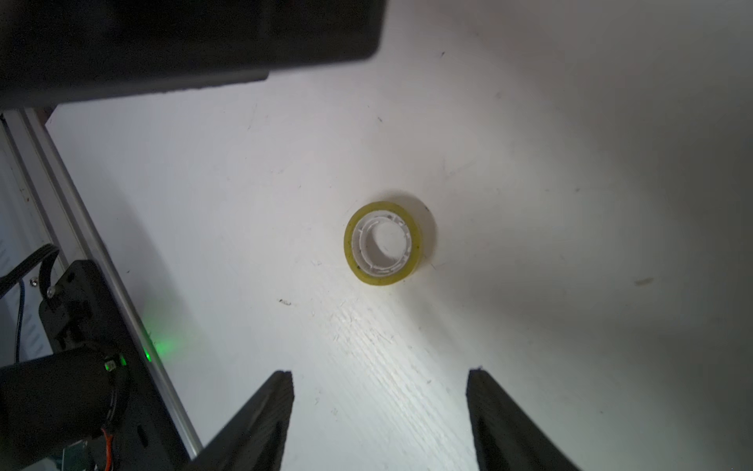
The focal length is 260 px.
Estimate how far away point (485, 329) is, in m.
0.143
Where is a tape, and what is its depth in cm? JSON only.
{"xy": [382, 241], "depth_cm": 16.0}
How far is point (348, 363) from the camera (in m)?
0.162
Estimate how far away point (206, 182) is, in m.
0.197
